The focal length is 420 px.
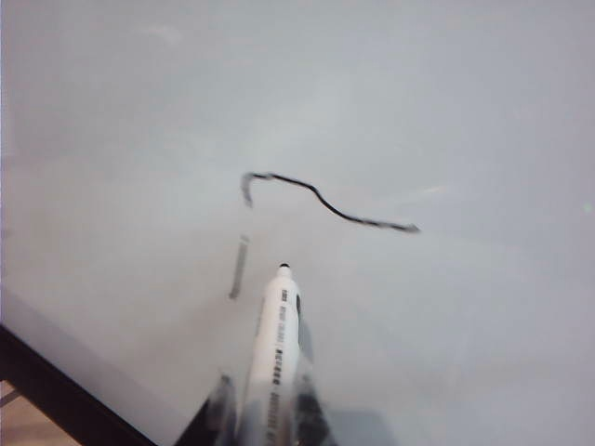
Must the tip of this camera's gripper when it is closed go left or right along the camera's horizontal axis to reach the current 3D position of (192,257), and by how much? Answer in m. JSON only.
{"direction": "left", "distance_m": 0.061}

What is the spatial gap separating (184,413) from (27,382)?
0.814 feet

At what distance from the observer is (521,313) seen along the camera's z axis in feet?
0.554

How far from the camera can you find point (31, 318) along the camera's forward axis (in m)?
0.445

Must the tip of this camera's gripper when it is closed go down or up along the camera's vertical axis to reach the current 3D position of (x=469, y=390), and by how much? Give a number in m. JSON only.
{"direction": "down", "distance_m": 0.039}

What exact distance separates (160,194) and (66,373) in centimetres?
30.0

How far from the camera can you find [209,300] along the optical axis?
273 millimetres

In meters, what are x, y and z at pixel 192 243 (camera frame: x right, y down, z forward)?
(-0.068, 0.014, 0.263)

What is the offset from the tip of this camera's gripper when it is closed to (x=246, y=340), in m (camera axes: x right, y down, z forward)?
(-0.026, 0.038, 0.171)

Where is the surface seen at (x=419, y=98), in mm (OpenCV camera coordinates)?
(45, -47, 163)

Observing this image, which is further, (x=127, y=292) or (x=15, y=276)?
(x=15, y=276)

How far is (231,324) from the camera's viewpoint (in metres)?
0.269

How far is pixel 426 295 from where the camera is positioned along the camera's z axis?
0.619 ft

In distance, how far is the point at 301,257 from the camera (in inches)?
8.67

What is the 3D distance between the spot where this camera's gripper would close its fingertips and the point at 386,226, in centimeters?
10.8

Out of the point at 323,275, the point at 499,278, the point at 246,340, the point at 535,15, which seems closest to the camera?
the point at 535,15

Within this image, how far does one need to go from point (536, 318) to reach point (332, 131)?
0.112m

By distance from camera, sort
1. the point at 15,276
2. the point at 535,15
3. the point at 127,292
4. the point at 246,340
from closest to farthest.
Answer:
the point at 535,15 → the point at 246,340 → the point at 127,292 → the point at 15,276

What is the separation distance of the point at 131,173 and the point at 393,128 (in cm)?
17.8

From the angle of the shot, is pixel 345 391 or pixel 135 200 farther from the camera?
pixel 135 200

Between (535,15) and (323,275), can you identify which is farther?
(323,275)

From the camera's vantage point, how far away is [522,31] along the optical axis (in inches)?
5.49

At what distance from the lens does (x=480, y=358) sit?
7.28 inches

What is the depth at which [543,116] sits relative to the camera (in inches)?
5.65

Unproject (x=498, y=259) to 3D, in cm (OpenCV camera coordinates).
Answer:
(7.7, 1.5, 16.7)

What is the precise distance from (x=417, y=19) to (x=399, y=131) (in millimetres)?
41

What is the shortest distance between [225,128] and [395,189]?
0.095 m
